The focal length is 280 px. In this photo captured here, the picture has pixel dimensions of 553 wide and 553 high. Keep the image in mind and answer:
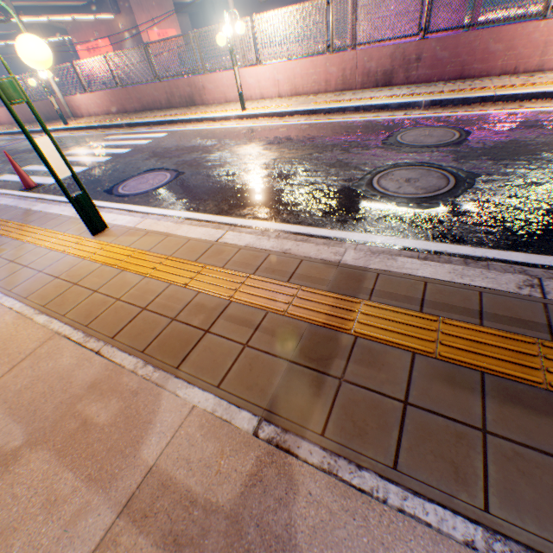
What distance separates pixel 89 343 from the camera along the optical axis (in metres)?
2.14

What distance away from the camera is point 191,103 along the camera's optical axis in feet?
37.8

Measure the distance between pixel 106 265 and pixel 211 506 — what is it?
260cm

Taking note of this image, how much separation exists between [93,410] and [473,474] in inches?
80.6

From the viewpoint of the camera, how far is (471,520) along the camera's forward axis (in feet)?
3.59

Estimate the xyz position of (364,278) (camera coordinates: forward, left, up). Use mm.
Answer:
(2232, -708, -17)

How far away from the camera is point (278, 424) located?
1479 mm

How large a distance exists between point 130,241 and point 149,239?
24 centimetres

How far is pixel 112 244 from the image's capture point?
335 cm

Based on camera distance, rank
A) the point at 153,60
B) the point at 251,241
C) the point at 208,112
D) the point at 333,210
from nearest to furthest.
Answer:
the point at 251,241 → the point at 333,210 → the point at 208,112 → the point at 153,60

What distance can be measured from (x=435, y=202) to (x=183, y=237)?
3.04 meters

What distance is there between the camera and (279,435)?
1438 mm

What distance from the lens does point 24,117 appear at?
17453 millimetres

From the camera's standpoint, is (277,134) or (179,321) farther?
(277,134)

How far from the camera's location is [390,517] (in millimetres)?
1138

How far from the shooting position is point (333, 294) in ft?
7.04

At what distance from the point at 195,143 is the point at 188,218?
467 cm

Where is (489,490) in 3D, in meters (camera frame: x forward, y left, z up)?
(1.15, -0.89, -0.89)

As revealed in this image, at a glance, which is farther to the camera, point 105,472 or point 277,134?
point 277,134

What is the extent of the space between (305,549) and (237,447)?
0.50 metres

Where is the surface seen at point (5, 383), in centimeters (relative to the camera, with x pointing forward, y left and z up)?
(197, 193, -76)

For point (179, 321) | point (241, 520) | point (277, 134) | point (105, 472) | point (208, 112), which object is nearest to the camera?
point (241, 520)

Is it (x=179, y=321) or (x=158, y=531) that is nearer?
(x=158, y=531)
